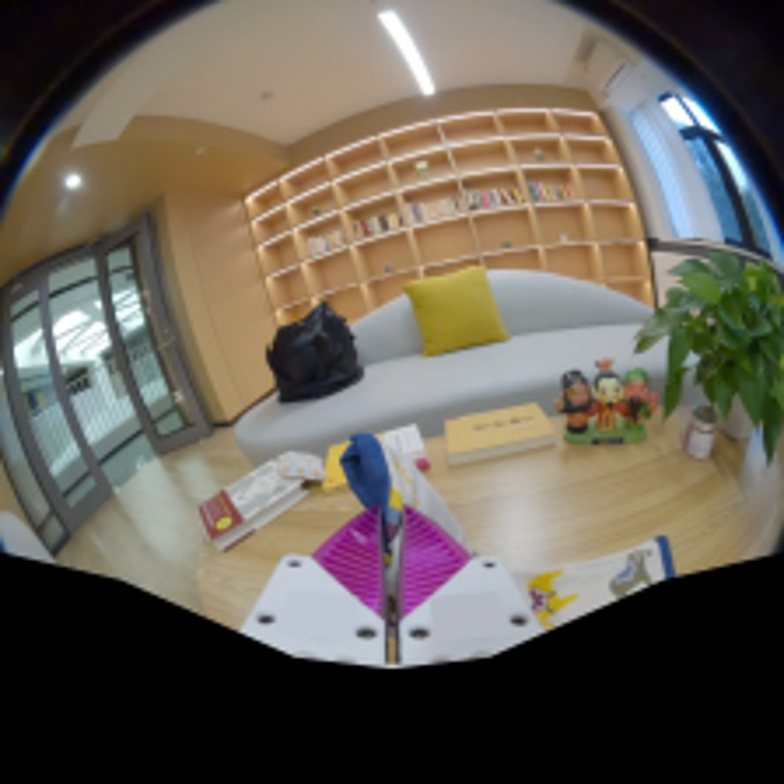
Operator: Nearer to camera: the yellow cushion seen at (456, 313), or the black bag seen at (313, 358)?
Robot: The black bag.
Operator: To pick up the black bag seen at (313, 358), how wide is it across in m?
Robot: Approximately 0.34 metres.
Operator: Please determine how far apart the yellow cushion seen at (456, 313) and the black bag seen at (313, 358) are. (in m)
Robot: Approximately 0.67 metres.
